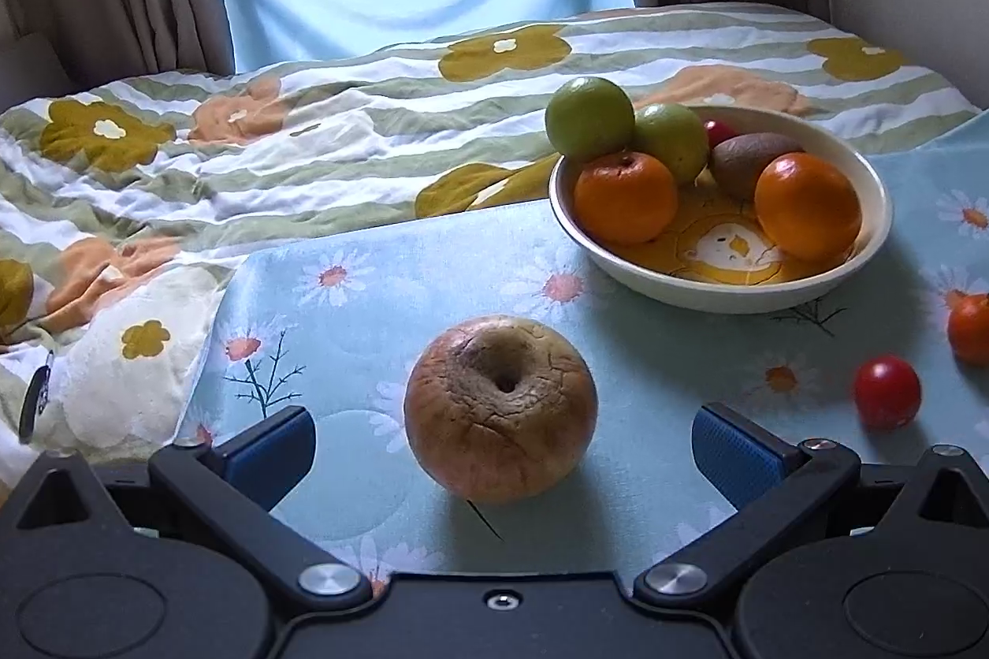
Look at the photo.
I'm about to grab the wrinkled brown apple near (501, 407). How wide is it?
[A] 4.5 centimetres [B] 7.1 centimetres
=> B
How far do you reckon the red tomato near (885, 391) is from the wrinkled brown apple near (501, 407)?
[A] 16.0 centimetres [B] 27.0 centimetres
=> A
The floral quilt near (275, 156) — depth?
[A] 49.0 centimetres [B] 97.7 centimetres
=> B
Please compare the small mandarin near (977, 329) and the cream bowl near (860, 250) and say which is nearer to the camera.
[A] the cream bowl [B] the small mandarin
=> B
